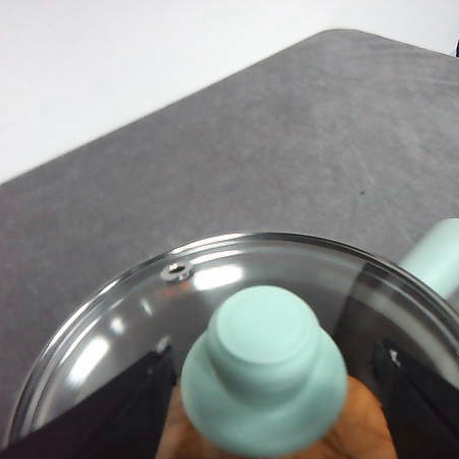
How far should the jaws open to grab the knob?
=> About 4.4 cm
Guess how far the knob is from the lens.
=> About 11.6 cm
